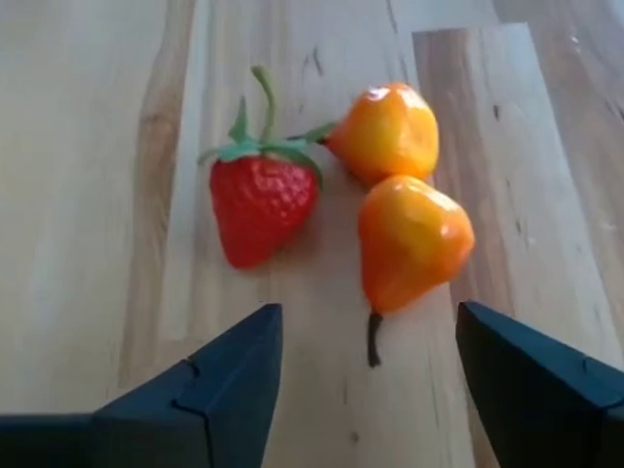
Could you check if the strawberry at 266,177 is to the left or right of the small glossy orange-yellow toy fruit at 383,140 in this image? left
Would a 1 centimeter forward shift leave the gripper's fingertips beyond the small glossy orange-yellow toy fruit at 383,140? Nope.
